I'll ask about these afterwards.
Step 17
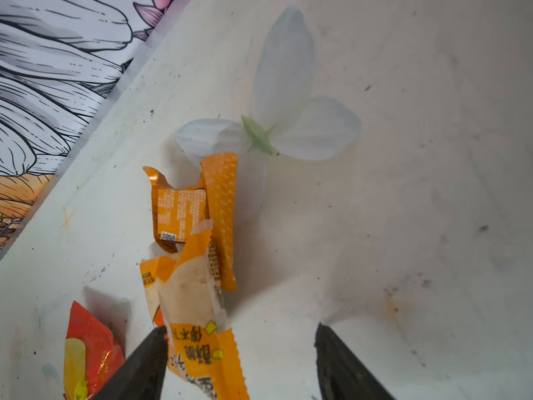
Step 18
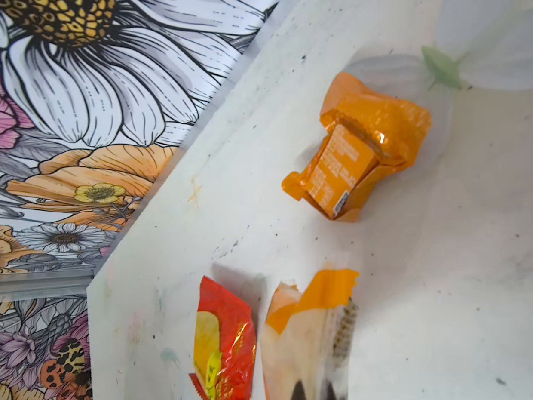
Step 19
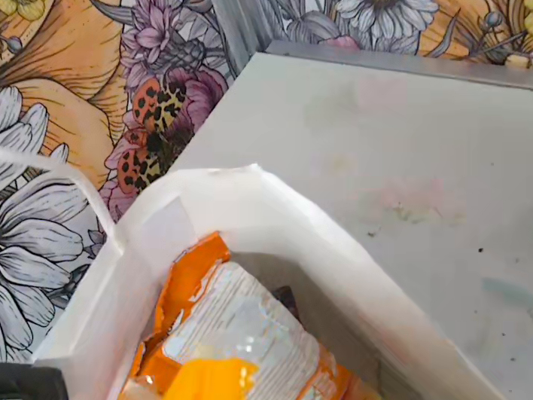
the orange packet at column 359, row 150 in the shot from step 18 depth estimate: 0.148 meters
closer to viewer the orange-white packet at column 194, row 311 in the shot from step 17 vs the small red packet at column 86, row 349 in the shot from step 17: the orange-white packet
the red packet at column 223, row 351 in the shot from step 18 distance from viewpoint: 0.211 meters
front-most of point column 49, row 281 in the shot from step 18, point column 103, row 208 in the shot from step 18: point column 103, row 208 in the shot from step 18
